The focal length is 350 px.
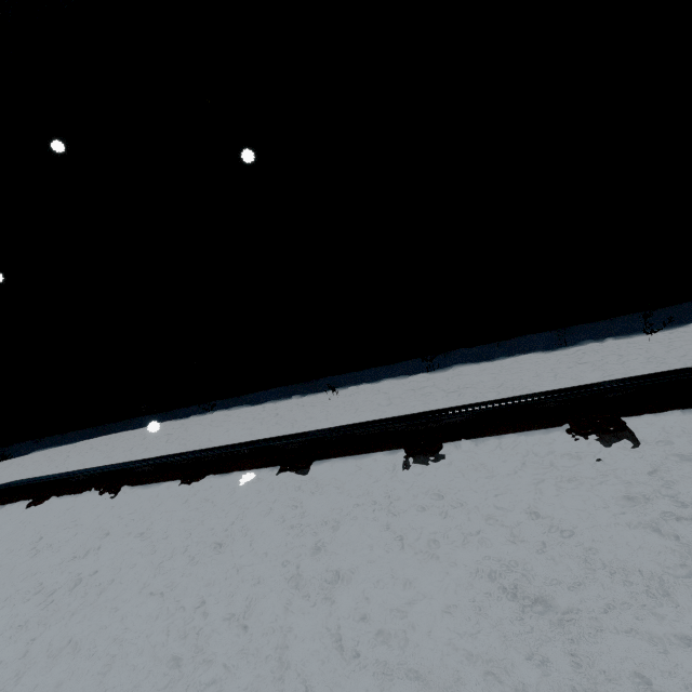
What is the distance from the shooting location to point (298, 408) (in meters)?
3.52

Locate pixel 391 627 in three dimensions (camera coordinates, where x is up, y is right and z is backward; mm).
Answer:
(-1077, 176, -1323)

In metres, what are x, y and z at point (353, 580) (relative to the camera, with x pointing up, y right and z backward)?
(-1.06, 0.03, -1.57)

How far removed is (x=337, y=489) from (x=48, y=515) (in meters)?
2.73

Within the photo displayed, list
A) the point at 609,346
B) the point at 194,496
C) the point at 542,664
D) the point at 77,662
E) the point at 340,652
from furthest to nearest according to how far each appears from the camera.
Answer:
1. the point at 609,346
2. the point at 194,496
3. the point at 77,662
4. the point at 340,652
5. the point at 542,664

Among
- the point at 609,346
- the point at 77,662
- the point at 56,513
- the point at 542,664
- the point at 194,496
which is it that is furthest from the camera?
the point at 56,513

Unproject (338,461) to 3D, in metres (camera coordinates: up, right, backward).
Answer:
(-0.80, -0.05, -2.41)

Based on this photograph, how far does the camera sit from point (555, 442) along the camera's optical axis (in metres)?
1.92

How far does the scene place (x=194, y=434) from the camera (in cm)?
368

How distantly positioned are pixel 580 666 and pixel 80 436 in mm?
6854

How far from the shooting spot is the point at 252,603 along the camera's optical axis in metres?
1.61

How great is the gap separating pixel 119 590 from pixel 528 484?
2307 mm

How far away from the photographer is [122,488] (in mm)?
2988

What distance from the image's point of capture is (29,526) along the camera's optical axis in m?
2.91

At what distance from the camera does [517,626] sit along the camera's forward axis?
1.20 meters

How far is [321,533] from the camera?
188 centimetres

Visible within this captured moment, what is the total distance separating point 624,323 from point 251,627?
12.2 ft

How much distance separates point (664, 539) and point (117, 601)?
2.62 m

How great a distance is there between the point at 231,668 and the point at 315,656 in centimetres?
36

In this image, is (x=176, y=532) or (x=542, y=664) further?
(x=176, y=532)

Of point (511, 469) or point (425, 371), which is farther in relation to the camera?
point (425, 371)

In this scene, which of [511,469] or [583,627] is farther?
[511,469]

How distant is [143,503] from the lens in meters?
2.71
